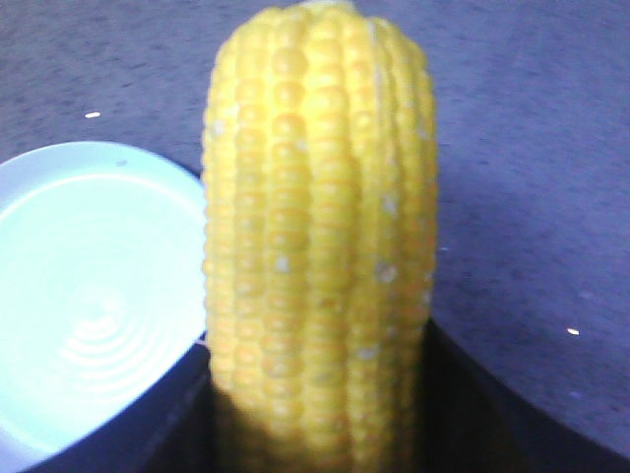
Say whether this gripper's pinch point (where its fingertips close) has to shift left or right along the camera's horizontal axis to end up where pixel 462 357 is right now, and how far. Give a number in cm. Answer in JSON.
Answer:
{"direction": "right", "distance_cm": 2.4}

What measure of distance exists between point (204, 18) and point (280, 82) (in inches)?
10.18

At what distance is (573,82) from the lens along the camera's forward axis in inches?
11.47

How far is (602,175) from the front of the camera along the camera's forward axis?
0.911ft

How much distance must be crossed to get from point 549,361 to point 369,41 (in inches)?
9.06

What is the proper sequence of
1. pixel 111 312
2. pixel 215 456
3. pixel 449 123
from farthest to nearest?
pixel 449 123 > pixel 111 312 > pixel 215 456

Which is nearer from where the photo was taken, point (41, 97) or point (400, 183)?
point (400, 183)

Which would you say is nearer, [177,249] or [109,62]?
[177,249]

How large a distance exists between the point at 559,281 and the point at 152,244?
22.5cm

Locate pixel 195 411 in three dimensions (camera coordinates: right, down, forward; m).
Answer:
(-0.019, 0.030, 0.079)

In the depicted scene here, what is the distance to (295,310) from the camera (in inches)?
3.08

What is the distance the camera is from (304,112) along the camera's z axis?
82 millimetres

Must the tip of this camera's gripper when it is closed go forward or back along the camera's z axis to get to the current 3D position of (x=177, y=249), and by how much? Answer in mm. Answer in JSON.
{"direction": "forward", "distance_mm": 155}

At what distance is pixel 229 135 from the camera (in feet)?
0.28

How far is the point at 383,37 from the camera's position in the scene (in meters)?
0.09

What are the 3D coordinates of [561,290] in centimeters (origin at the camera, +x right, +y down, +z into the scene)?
(13.5, 3.5, 26.4)

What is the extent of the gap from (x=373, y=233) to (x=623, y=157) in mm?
264

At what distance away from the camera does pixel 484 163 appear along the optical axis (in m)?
0.28

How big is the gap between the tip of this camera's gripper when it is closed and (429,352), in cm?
3.1

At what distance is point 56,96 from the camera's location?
30.0 cm

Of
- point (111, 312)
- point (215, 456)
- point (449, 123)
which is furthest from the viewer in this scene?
point (449, 123)

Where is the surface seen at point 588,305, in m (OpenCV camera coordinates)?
(0.148, 0.043, 0.262)

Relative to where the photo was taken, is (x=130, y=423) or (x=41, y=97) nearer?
(x=130, y=423)

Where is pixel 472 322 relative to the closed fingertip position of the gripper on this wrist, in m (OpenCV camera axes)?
(0.083, 0.020, 0.145)

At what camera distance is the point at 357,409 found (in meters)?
0.08

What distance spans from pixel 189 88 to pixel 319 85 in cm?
23.7
